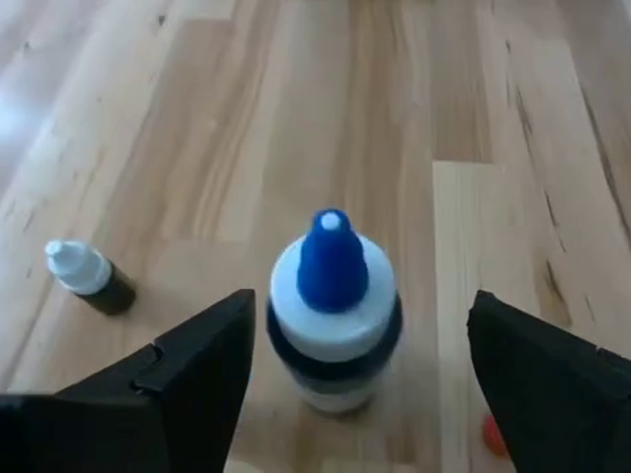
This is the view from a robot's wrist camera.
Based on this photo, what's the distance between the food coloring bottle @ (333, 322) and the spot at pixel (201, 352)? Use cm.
2.8 cm
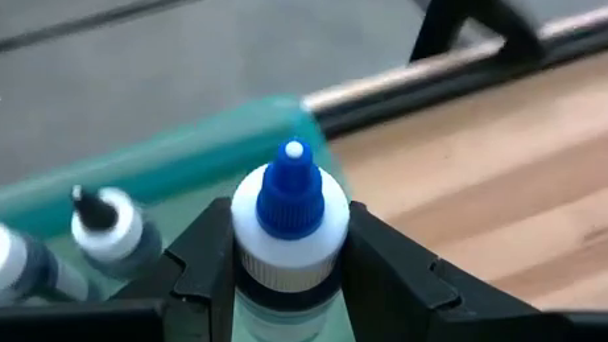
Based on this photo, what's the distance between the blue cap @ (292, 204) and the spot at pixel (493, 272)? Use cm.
22.9 cm
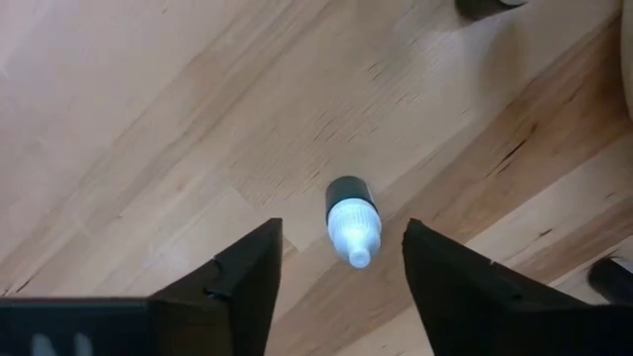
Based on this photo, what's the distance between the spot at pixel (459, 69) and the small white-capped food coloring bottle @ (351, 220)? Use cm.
6.9 cm
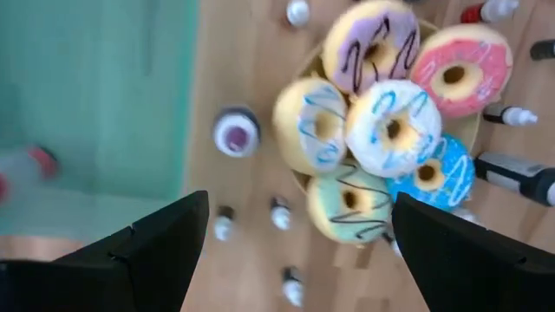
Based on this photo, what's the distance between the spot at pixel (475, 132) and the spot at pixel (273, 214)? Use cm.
21.8 cm
